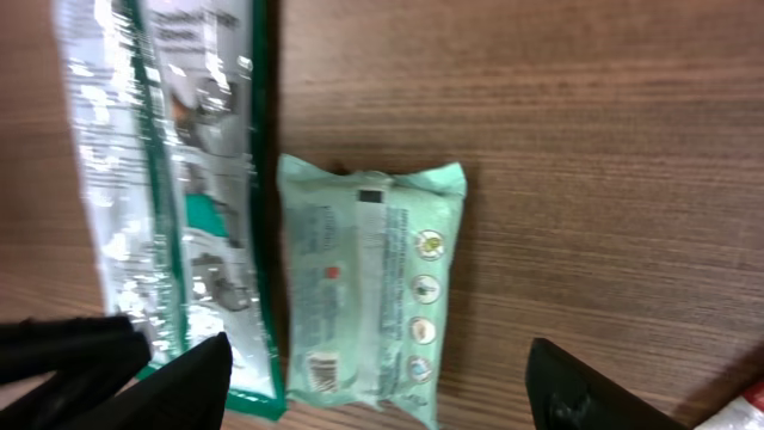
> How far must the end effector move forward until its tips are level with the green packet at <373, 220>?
7.2 cm more.
